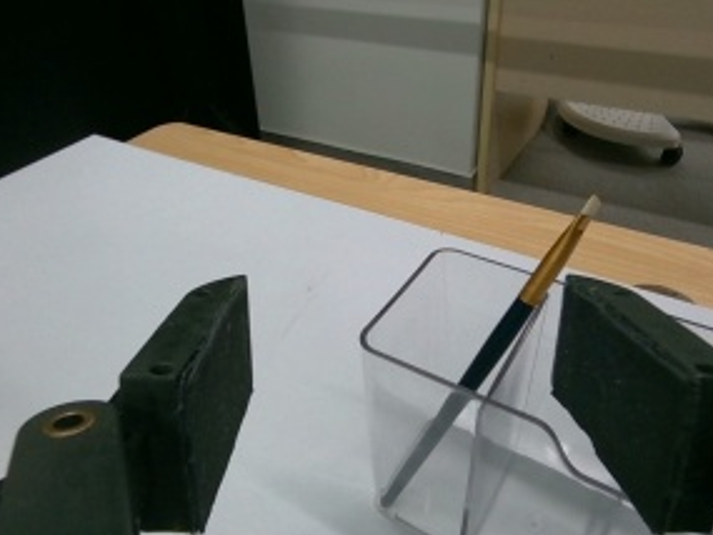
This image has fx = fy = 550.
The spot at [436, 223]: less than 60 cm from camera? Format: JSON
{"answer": true}
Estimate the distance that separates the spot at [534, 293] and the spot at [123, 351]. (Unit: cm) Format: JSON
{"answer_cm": 23.9}
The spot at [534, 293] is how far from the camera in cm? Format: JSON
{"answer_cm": 18.4}
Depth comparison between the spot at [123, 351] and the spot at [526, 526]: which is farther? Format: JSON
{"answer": "spot at [123, 351]"}
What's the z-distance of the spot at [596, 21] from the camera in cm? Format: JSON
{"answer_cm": 119.5}
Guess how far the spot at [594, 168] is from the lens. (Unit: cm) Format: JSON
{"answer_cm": 167.7}
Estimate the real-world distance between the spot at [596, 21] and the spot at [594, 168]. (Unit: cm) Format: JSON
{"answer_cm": 57.5}
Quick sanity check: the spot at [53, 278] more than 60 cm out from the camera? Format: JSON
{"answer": false}
